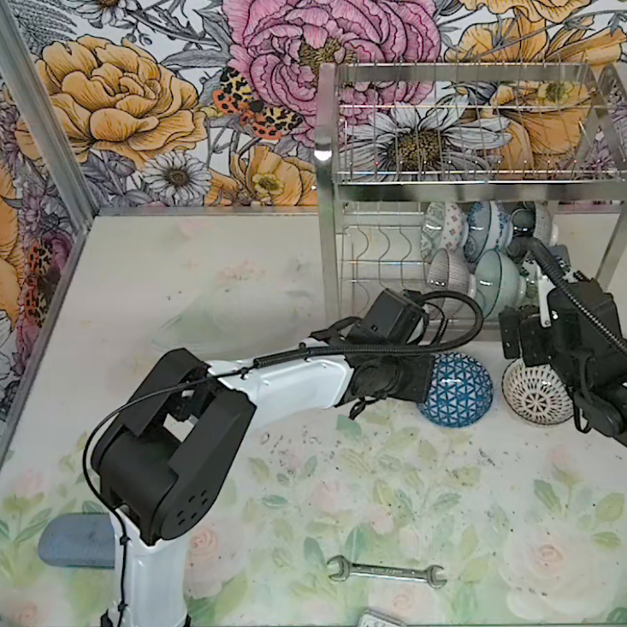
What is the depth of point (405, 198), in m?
0.901
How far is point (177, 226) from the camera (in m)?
1.208
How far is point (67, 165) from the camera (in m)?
1.142
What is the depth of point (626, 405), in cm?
60.7
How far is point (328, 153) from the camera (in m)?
0.742
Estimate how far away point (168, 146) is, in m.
1.151
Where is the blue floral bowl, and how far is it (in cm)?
(482, 215), 113.5 cm
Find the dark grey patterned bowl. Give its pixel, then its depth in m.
(521, 223), 1.141 m
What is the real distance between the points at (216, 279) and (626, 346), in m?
0.698
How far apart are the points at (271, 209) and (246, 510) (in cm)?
59.0
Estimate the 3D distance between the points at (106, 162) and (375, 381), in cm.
72.7
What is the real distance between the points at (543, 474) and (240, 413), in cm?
56.5
